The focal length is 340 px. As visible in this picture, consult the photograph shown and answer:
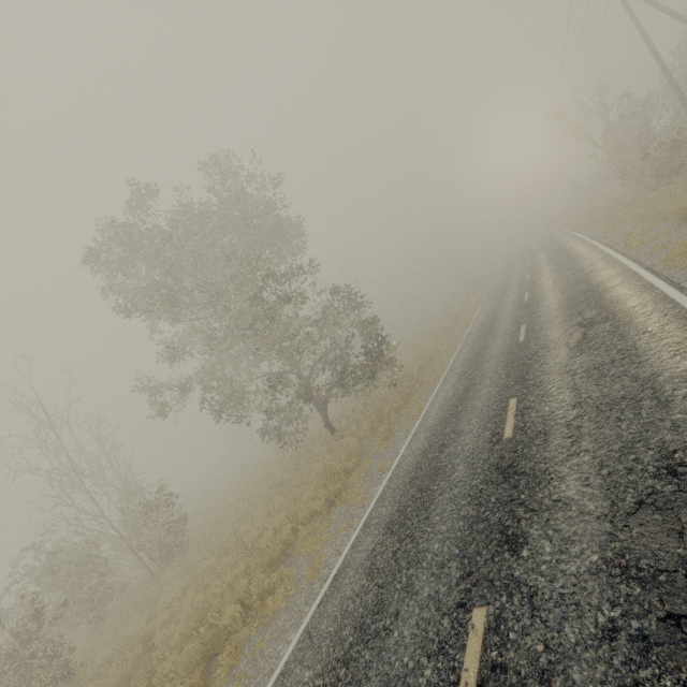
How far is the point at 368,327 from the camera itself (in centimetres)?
1734

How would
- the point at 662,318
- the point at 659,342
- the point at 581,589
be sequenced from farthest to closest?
the point at 662,318 → the point at 659,342 → the point at 581,589

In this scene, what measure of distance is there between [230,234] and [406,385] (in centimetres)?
1086

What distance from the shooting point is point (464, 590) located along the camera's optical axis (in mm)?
4316

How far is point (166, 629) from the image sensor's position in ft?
33.4

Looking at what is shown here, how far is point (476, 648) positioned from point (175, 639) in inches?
347

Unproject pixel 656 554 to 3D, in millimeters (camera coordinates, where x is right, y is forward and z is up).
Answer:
(3003, 3297, -2024)

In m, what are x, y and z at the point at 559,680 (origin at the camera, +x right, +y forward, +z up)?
(1.84, 2.92, -2.86)

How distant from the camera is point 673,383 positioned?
205 inches

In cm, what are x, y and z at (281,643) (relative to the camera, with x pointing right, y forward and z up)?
(-113, 628, -549)

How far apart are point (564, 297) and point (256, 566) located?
1369cm

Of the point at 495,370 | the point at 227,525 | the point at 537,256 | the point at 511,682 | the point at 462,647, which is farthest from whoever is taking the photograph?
the point at 537,256

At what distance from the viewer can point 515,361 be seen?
10.1 metres

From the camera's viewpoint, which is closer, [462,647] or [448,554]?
[462,647]

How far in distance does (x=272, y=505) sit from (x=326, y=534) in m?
5.67

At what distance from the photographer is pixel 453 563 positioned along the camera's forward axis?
4848mm

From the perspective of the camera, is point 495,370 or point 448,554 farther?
point 495,370

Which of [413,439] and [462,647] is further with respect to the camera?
[413,439]

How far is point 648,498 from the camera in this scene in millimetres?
3838

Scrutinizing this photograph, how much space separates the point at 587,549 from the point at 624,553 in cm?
35

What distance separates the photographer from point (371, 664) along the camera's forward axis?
4.28m
